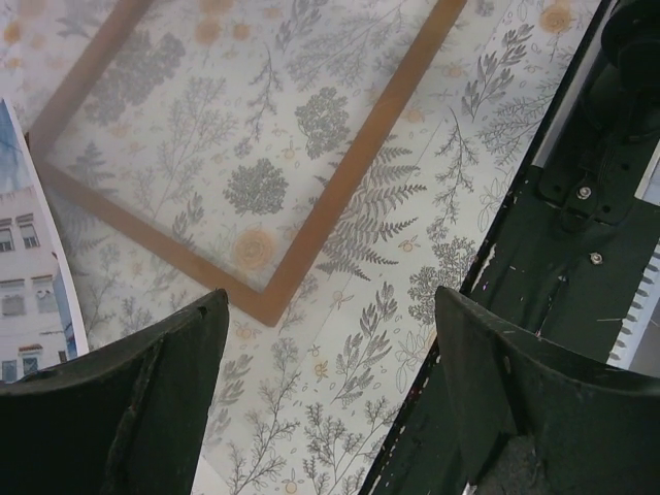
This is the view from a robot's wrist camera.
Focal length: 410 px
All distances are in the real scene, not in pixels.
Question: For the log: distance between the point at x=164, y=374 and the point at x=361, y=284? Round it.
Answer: 26 centimeters

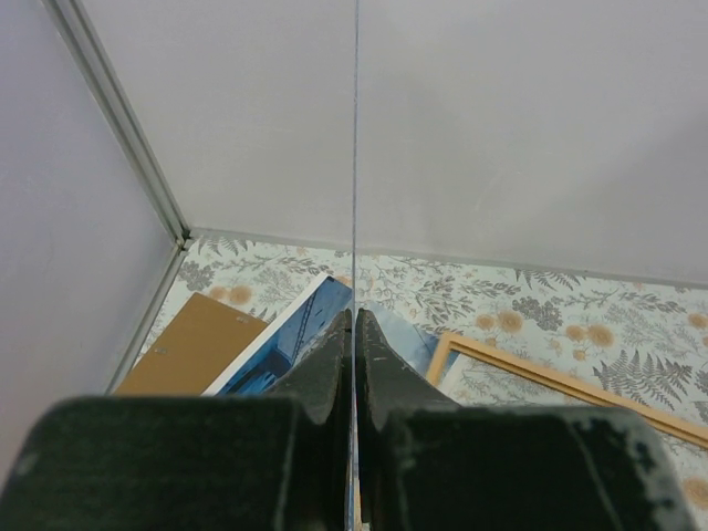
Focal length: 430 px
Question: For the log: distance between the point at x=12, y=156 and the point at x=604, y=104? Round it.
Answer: 73 centimeters

